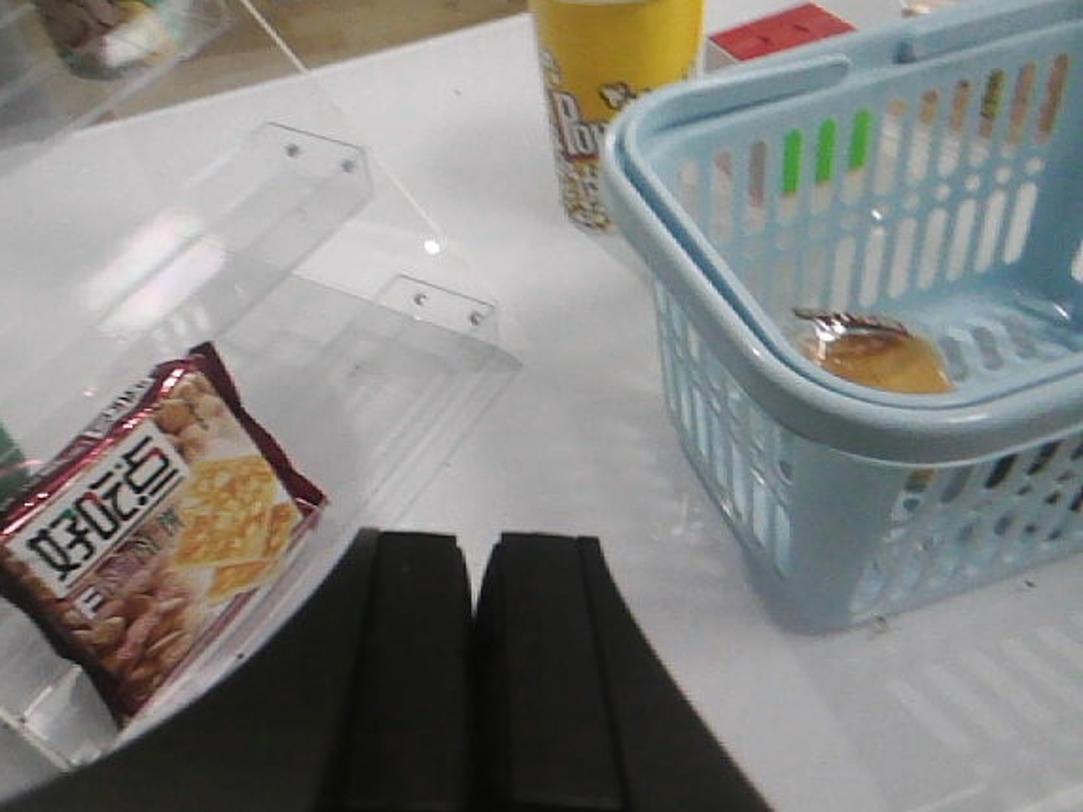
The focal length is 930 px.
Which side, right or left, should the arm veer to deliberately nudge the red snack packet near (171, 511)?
left

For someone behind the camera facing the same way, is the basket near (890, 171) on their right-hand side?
yes

